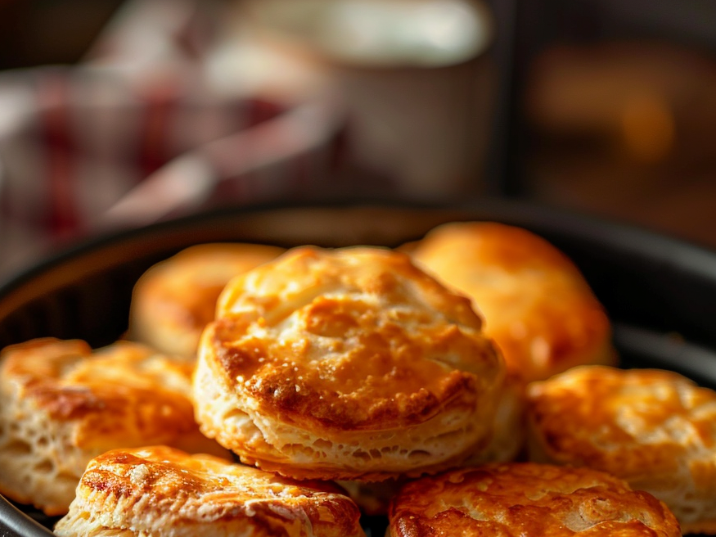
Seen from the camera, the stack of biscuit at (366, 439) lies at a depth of 34.0 cm.
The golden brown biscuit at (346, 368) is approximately 6.9 cm in width.
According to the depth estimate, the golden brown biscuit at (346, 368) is 34.6 cm from the camera.
